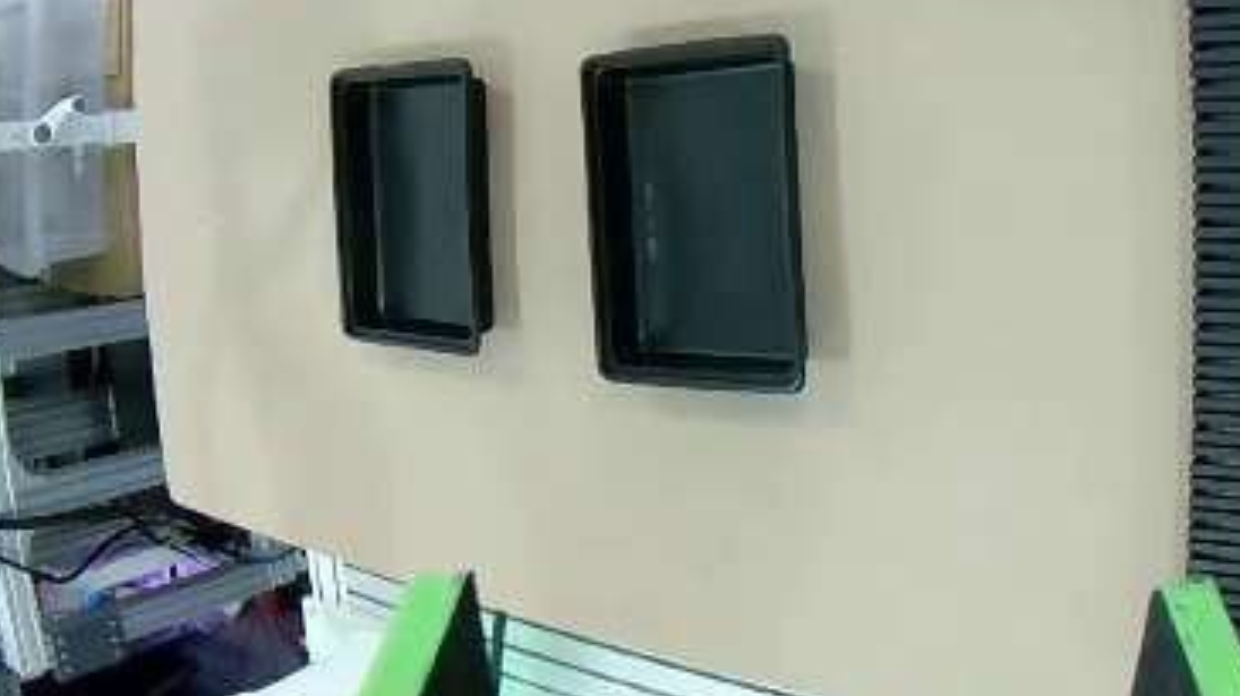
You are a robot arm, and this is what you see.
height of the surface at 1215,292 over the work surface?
0.019 meters
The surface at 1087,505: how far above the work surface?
0.000 meters
